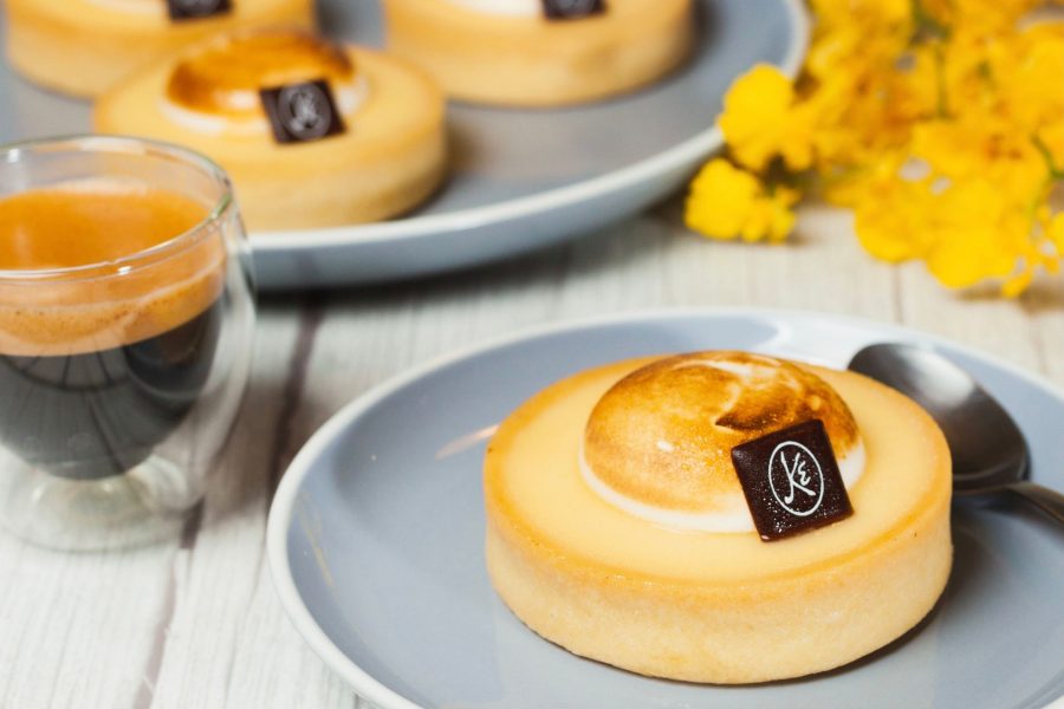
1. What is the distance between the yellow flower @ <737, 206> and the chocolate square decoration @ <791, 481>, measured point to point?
8 inches
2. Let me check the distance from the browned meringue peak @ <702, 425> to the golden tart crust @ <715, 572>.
1 inch
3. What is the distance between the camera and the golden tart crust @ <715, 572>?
14 inches
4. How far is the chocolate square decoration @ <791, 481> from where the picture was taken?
14 inches
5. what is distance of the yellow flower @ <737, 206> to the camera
22 inches
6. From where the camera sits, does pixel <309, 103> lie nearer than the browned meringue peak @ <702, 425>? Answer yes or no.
No
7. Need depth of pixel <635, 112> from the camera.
24 inches
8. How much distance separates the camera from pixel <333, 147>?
20 inches
